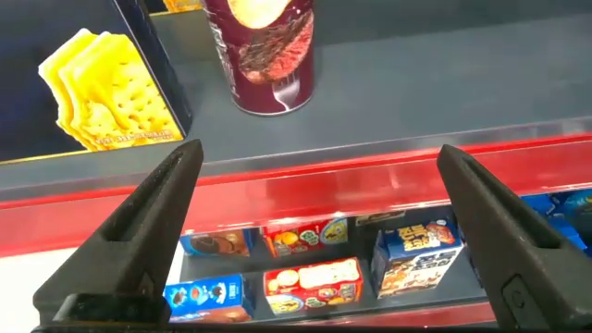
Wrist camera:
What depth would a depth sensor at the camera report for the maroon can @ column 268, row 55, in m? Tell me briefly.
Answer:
The maroon can @ column 268, row 55 sits about 0.184 meters away.
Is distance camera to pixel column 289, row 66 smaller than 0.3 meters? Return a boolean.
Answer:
true
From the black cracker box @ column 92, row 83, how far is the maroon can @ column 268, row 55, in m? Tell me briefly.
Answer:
Close to 0.101 meters.
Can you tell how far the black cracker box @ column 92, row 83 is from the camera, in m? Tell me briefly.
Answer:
Depth: 0.169 meters.
